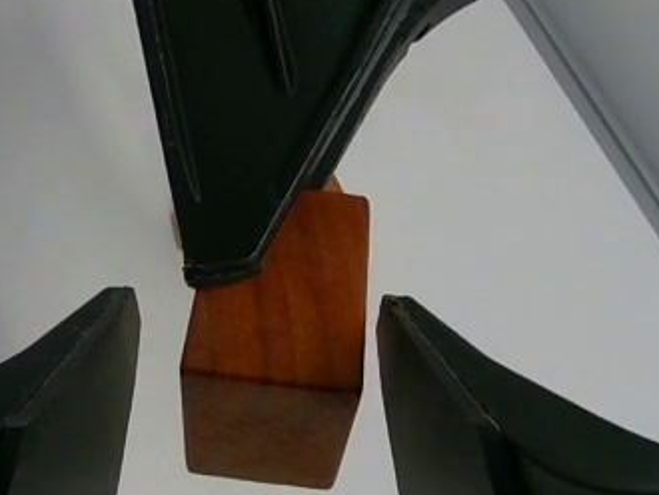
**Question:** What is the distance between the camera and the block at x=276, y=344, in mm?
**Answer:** 130 mm.

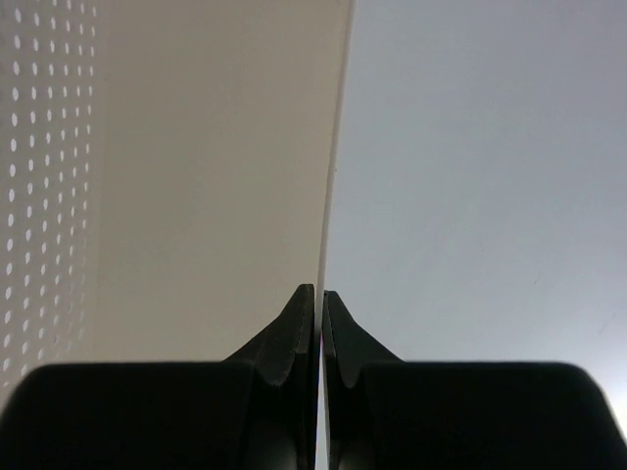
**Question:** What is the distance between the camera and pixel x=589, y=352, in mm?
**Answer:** 615 mm.

